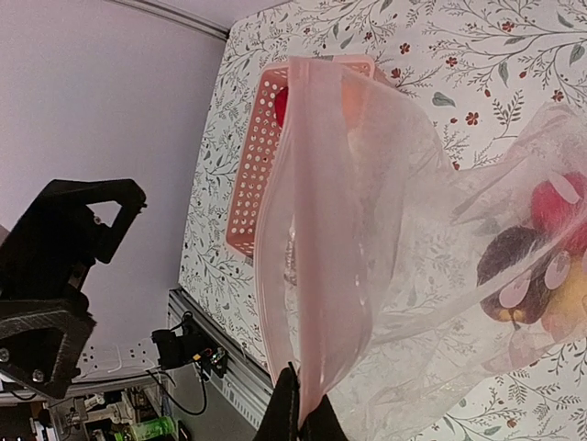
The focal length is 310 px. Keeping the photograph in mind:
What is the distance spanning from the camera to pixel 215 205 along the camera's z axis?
67.0cm

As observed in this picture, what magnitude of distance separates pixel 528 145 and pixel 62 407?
1361 millimetres

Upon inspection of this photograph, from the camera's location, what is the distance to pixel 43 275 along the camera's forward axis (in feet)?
0.483

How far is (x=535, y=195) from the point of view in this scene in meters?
0.241

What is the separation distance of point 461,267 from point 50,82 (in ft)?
2.642

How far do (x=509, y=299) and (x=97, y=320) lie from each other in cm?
88.1

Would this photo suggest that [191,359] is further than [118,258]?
No

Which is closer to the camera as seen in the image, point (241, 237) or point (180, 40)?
point (241, 237)

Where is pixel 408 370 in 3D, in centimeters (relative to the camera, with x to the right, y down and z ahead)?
(12.1, 16.1, 29.2)

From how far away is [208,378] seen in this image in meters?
0.679

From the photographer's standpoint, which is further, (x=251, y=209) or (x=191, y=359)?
(x=191, y=359)

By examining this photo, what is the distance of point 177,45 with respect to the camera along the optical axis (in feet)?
2.205

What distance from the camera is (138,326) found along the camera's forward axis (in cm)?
78.6

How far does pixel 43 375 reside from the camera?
0.344 feet

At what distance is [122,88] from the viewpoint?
0.614 meters

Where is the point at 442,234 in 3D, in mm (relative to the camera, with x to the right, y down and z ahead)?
(149, 16, 292)

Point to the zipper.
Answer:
(260,266)

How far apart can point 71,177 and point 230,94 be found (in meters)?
0.416
